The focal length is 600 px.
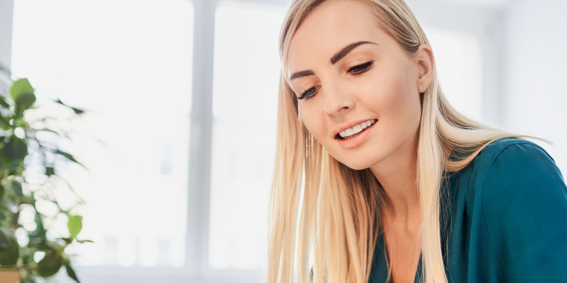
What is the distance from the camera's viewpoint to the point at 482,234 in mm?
900

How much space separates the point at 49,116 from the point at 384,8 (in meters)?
0.96

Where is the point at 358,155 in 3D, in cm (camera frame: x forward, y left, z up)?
(103, -13, -2)

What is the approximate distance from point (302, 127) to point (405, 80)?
9.3 inches

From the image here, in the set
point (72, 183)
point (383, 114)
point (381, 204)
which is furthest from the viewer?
point (72, 183)

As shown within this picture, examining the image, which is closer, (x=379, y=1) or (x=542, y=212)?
(x=542, y=212)

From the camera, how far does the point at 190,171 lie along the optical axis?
2.99 metres

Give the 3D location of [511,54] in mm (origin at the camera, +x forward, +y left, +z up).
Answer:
(3638, -1372, 522)

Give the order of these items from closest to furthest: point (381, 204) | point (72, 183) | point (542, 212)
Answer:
point (542, 212)
point (381, 204)
point (72, 183)

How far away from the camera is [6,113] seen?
2.78 meters

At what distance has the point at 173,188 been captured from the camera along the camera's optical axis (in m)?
3.01

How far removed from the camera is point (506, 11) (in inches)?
145

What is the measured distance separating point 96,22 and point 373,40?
2.29 metres

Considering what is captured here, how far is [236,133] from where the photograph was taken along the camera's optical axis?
3.13 m

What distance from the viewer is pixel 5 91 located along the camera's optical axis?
7.63ft

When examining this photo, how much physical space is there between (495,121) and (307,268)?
282 centimetres

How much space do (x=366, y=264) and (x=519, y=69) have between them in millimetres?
2778

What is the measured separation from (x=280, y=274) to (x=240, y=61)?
2156 millimetres

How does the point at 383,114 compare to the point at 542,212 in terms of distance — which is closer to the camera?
the point at 542,212

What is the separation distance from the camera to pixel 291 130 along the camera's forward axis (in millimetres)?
1171

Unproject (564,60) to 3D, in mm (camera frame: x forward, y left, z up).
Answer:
(3191, -1483, 429)

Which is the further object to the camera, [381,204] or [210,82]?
[210,82]

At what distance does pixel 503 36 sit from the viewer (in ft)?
12.2
